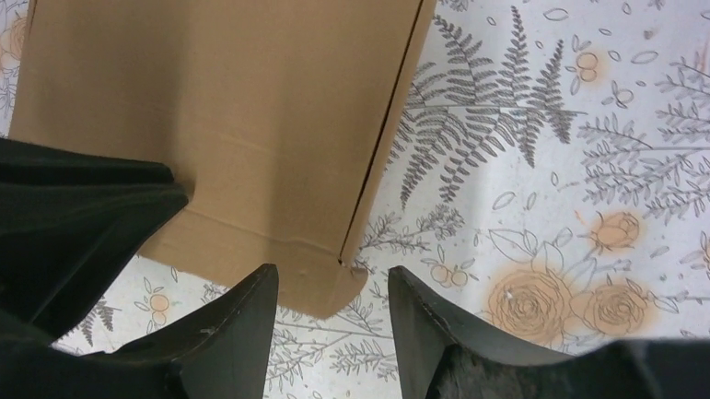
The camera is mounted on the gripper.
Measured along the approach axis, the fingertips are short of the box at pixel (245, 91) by 9 cm.
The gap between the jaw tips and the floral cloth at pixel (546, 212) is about 12 cm.
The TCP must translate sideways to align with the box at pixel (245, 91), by 4 cm to the left.
